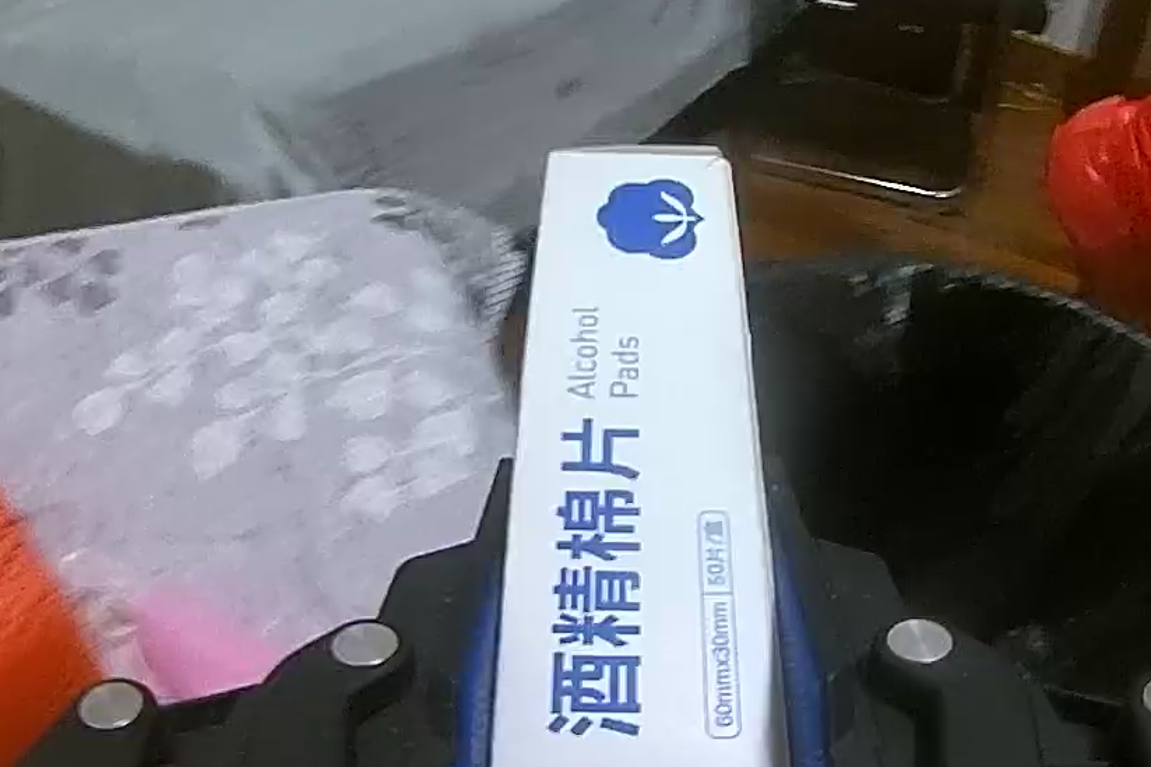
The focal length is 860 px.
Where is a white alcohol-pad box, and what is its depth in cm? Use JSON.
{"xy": [634, 699], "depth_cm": 8.1}
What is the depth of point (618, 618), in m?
0.088
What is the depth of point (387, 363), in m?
0.353
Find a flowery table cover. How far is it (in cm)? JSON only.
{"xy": [261, 403], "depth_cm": 32.8}
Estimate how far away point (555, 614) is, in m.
0.088
